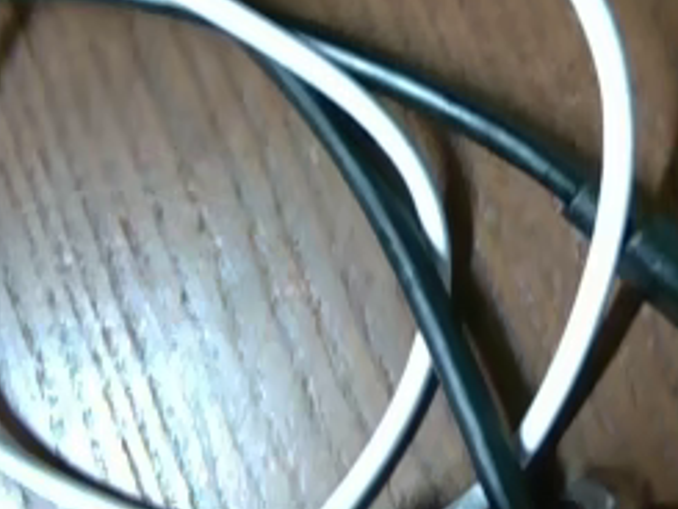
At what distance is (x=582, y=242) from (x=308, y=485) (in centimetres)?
4.1

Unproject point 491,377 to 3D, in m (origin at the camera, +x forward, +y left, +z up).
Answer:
(0.098, -0.017, -0.014)

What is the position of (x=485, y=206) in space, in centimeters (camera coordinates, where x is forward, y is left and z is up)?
(10.0, -1.7, 0.5)

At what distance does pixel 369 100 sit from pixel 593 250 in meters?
0.030

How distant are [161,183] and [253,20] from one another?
0.071 ft

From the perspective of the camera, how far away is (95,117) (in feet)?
0.365

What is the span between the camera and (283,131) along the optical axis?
0.106 meters

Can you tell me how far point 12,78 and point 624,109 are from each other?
72 mm

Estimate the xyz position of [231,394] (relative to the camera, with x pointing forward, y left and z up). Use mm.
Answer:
(104, 12, -16)

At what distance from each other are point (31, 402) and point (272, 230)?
0.034 m

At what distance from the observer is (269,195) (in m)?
0.106

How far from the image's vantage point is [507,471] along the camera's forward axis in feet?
0.303

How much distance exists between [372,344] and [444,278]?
11 millimetres

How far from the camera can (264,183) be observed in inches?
4.17

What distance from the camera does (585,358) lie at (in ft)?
0.305

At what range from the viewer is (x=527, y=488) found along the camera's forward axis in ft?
0.305

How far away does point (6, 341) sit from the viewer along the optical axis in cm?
11.1

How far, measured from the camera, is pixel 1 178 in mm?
113
